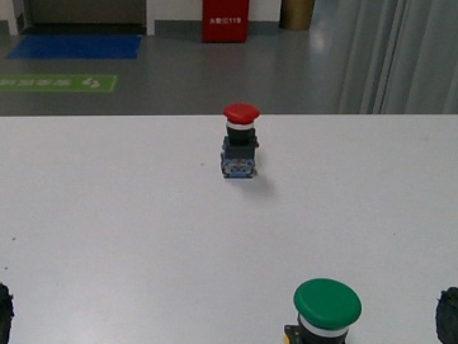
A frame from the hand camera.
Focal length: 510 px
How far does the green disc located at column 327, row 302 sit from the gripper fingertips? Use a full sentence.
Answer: Distance from the claw tips to the green disc located at column 327, row 302 is estimated at 7 inches.
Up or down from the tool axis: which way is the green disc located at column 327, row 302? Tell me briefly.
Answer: It's down in the gripper's frame.
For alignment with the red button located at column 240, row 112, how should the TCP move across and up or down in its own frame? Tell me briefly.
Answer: You'd move 2 inches to the right and 5 inches down.
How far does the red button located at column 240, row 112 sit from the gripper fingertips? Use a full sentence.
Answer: Distance from the claw tips to the red button located at column 240, row 112 is estimated at 17 inches.
